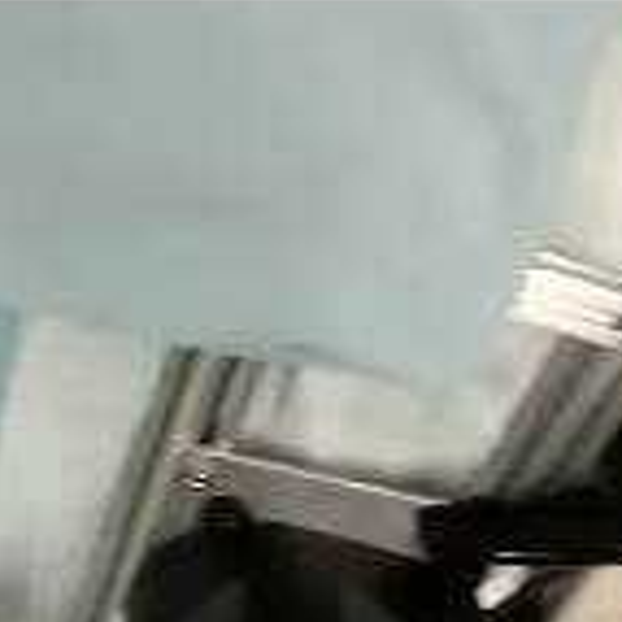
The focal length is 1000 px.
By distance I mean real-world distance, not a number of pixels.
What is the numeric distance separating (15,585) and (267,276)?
0.644 feet

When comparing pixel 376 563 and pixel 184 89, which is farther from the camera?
pixel 376 563

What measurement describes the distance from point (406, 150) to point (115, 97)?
9.7 cm

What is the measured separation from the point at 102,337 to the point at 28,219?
0.062m

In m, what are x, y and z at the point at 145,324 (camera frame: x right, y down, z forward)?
(-0.059, 0.005, 0.357)

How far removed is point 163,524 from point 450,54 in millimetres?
226

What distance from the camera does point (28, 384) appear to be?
1.252 ft

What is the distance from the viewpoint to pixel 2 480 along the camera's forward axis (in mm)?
403

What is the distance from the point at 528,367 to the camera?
41.4cm

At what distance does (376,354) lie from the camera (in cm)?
38.0

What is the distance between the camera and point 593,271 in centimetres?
38.9

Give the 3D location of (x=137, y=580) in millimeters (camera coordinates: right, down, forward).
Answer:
(-79, 122, 439)

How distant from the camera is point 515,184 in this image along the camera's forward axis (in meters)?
0.355

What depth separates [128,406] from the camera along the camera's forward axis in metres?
0.394

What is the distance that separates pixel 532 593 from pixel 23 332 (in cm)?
27.8

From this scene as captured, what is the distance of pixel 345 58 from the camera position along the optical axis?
1.060 feet

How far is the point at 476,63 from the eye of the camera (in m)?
0.332

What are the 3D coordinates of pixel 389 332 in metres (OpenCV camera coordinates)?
(0.029, 0.008, 0.376)

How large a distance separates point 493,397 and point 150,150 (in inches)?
7.14
